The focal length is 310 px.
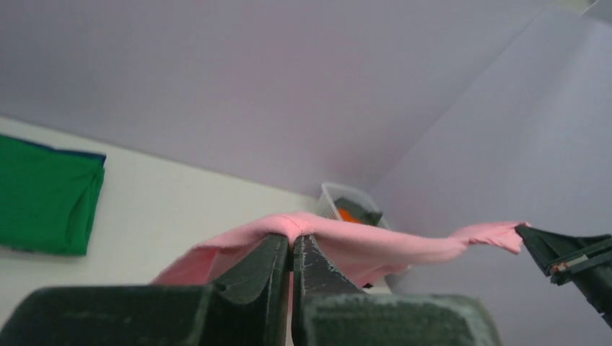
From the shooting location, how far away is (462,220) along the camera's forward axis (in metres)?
0.95

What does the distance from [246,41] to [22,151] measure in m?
0.49

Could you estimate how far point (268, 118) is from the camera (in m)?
0.88

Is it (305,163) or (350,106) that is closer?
(350,106)

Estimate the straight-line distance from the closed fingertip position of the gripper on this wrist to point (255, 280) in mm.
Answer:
70

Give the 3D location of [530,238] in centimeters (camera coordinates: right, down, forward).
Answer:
(36.8, 10.6, 51.3)

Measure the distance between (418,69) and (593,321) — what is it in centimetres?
75.3

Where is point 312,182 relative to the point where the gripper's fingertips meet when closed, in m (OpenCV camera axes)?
(0.012, 0.001, 0.969)

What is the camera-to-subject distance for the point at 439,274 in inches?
37.93

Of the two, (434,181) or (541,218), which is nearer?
(541,218)

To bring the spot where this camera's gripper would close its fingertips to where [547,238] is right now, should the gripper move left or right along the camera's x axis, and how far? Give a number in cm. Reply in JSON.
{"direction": "right", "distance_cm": 39.7}

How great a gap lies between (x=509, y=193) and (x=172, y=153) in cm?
95.3

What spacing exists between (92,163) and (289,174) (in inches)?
22.35

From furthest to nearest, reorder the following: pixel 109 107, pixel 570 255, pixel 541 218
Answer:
pixel 541 218 → pixel 109 107 → pixel 570 255

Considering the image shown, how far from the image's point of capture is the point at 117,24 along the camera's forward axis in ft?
2.03

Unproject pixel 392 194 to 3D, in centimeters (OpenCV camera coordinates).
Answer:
(31.0, 7.3, 117.3)

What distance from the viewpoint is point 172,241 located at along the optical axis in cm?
68.4

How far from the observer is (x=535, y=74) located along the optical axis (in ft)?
2.94

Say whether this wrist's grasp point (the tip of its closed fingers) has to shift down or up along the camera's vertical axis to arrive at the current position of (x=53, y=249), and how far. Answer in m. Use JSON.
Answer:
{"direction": "down", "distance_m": 0.095}

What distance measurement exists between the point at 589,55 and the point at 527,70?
0.14 metres

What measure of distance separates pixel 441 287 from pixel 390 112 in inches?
22.44

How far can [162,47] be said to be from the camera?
0.67 metres

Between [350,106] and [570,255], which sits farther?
[350,106]

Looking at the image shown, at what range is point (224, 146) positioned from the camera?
0.90 meters

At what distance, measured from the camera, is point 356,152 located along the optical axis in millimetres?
1084

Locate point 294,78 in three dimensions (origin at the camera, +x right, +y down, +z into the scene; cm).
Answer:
(-4.3, -25.9, 82.0)

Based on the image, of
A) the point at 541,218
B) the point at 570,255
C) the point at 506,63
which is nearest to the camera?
the point at 570,255
